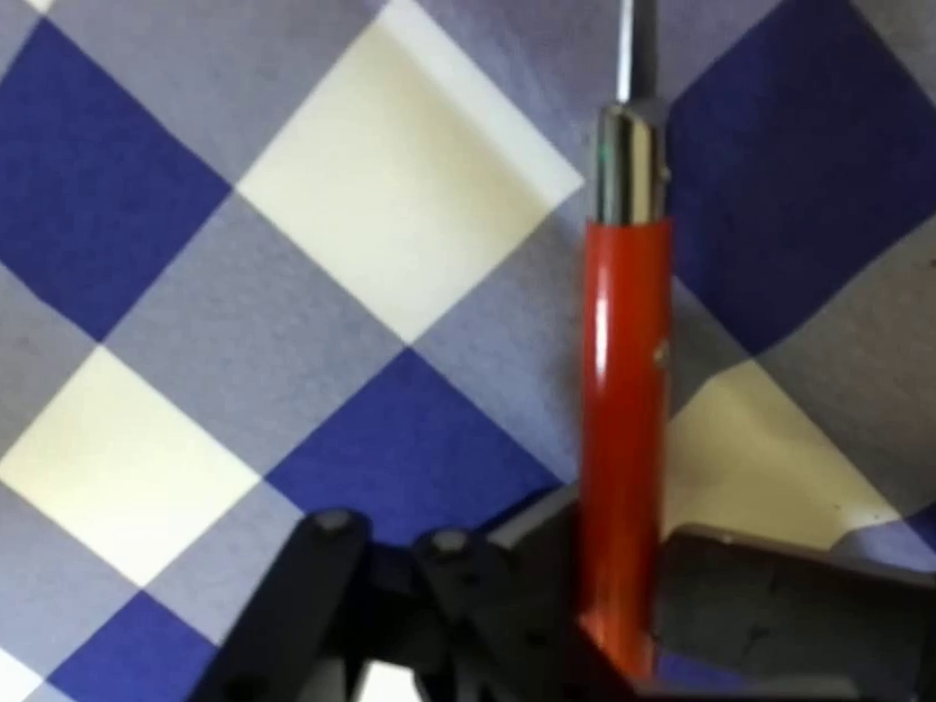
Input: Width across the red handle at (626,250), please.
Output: About 12 mm.
